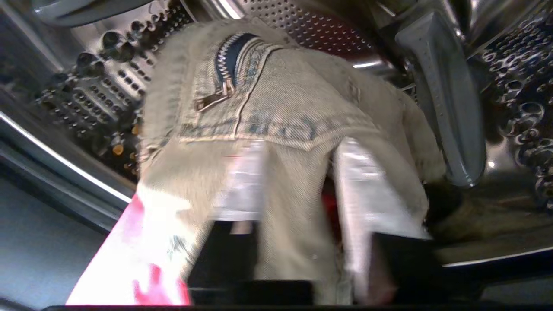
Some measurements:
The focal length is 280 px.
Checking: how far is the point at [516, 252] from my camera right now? 14.6 cm.
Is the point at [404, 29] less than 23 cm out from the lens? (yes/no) No.
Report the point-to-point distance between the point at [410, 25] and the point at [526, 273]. 43.7 cm.
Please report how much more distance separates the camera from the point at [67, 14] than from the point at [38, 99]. 6.6 cm.
